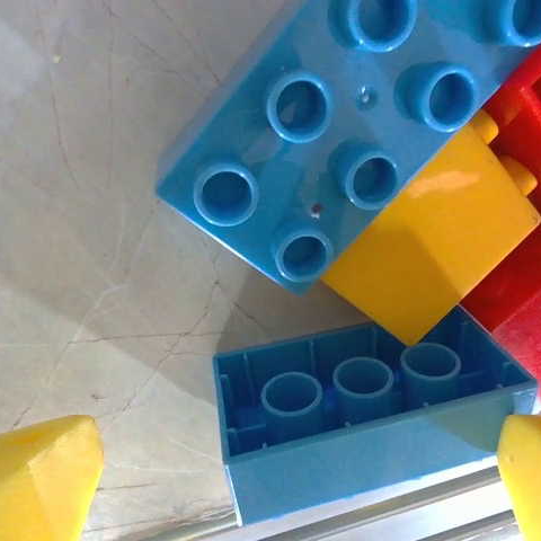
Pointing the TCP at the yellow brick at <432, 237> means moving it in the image up.
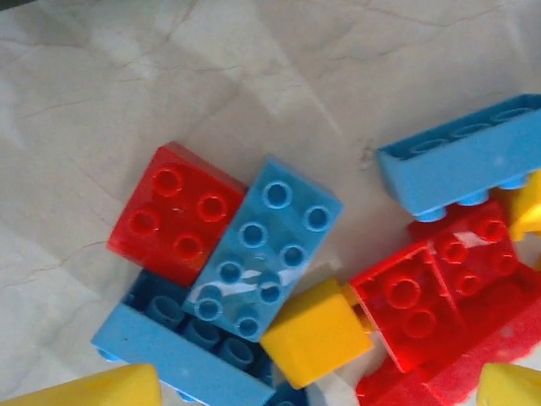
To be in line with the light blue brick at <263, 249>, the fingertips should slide 0.8 in to the left.
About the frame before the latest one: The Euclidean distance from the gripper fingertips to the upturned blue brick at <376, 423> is 0.7 in.
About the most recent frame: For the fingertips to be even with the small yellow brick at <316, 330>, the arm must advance 2.3 in.
